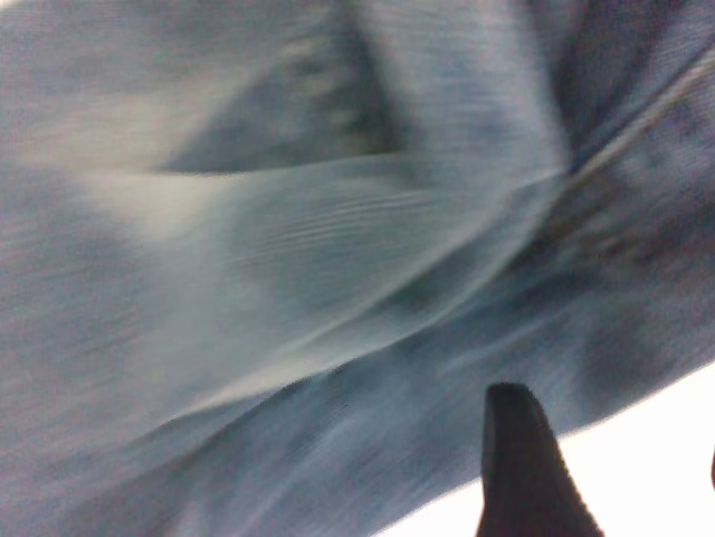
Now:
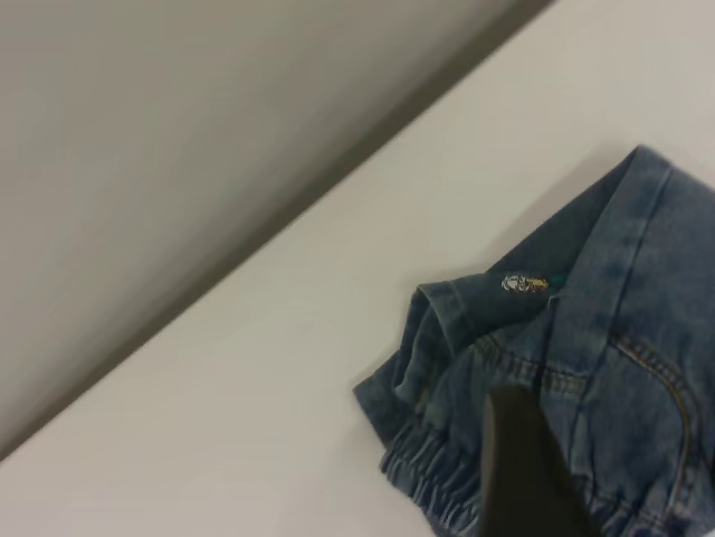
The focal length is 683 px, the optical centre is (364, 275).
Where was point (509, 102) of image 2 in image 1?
out of view
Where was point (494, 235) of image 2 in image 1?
out of view
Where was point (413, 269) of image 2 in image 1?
out of view
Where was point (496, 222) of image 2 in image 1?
out of view
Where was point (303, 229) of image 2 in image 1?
out of view
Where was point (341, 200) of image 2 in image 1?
out of view
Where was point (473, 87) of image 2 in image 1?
out of view
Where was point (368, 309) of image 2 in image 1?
out of view
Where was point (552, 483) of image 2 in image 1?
on the gripper
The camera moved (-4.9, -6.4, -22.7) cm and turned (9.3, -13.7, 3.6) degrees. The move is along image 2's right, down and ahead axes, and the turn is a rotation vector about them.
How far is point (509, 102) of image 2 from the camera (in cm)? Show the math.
Same point in image 1: out of view, so can't triangulate
Depth ≈ 37.4 cm
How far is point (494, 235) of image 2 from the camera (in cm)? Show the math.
Same point in image 1: out of view, so can't triangulate
Depth ≈ 36.0 cm
